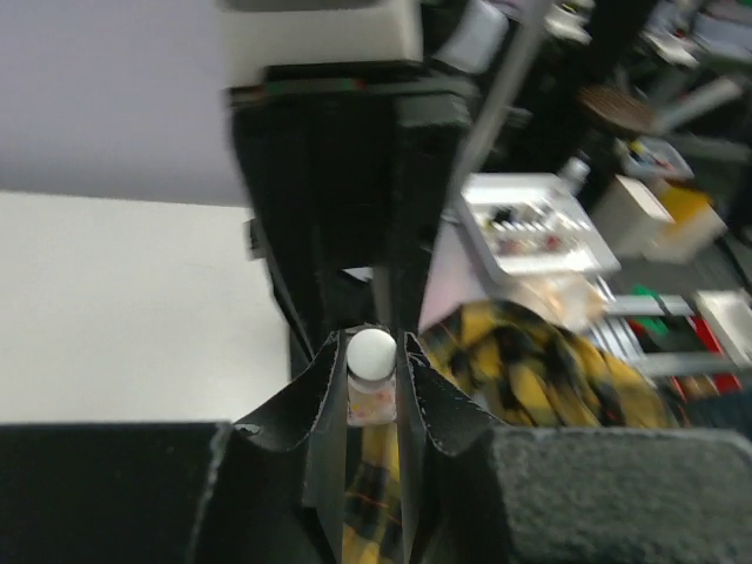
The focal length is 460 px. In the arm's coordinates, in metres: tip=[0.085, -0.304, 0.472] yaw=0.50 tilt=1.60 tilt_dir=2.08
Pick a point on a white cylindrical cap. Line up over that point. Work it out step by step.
White cylindrical cap: pixel (371, 349)
Going straight down, the gripper lands at: (373, 342)
Offset right in the picture: about -0.002 m
Offset up in the picture: about -0.008 m
Picture right, in the arm's axes = (cos(yaw), sin(yaw)) = (cos(0.50), sin(0.50)) = (0.878, 0.479)
Picture up, in the arm's axes = (-sin(yaw), cos(yaw)) = (-0.479, 0.878)
Move = offset right * picture right + offset up * picture up = -0.002 * (0.878, 0.479) + (-0.008) * (-0.479, 0.878) = (0.002, -0.008) m
Target = tip + move = (0.085, -0.304) + (0.002, -0.008) = (0.087, -0.312) m
Distance to move = sqrt(0.002^2 + (-0.008)^2) = 0.008 m
Lined up before moving (within 0.02 m)? 0.008 < 0.02, so yes
